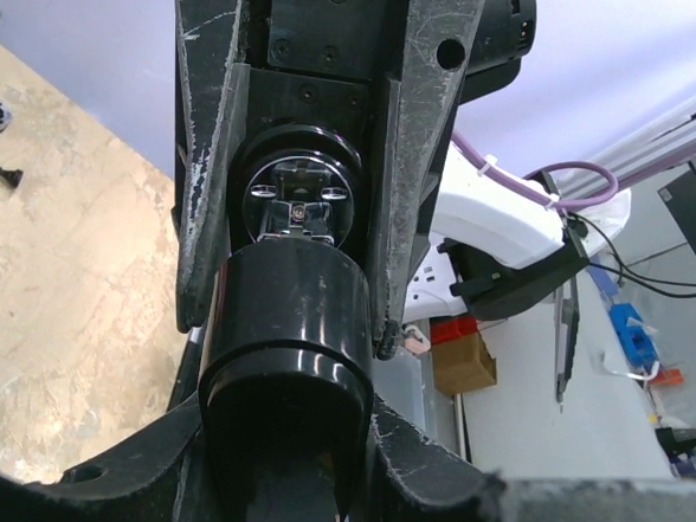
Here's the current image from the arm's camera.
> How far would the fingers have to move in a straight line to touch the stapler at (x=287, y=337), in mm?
~73 mm
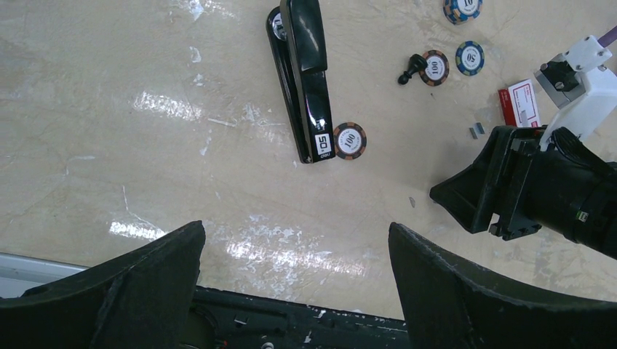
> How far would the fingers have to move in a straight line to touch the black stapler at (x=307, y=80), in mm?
~155 mm
